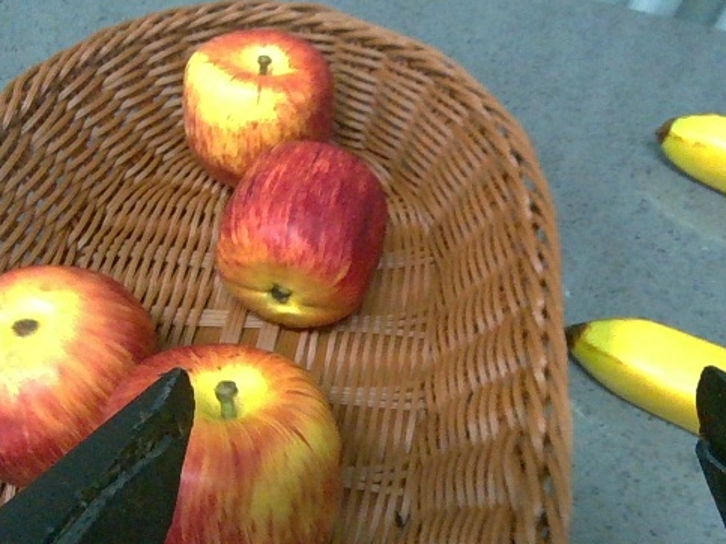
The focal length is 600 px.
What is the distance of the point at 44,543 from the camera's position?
0.066 metres

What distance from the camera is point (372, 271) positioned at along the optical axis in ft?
0.787

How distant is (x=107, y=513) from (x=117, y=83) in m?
0.255

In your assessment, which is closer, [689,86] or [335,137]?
[335,137]

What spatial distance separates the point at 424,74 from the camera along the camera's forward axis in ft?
0.954

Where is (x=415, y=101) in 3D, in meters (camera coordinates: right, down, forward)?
(0.026, -0.085, 0.296)

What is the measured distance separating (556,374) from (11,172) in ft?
0.750

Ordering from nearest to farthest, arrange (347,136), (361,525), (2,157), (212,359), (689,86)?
(212,359)
(361,525)
(2,157)
(347,136)
(689,86)

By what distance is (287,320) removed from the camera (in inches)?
9.98

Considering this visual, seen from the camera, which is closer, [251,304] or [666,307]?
[251,304]

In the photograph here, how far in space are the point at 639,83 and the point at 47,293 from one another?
1.295 feet

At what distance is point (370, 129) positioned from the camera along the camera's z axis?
12.40 inches

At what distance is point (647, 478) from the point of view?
0.249 m

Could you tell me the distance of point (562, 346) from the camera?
207mm

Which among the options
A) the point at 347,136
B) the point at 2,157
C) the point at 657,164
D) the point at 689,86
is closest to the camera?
the point at 2,157

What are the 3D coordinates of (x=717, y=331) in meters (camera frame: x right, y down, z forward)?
(0.180, 0.030, 0.298)

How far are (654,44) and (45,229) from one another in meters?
0.435

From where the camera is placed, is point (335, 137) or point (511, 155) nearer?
point (511, 155)

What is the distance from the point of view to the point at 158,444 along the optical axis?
0.088 m

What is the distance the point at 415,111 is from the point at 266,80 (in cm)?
8.1

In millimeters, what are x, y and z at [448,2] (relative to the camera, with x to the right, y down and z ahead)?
(65, -204, 443)

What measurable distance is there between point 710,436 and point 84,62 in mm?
281

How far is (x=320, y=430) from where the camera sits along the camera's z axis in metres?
0.175
